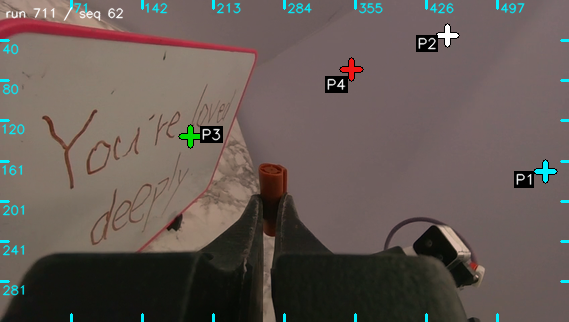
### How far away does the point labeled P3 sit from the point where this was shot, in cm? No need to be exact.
39 centimeters

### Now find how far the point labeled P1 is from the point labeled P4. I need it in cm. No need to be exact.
54 centimeters

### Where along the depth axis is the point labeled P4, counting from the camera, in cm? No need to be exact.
85 centimeters

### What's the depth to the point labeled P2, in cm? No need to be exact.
76 centimeters

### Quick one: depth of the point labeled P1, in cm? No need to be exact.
67 centimeters

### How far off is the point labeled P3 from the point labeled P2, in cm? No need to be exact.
73 centimeters

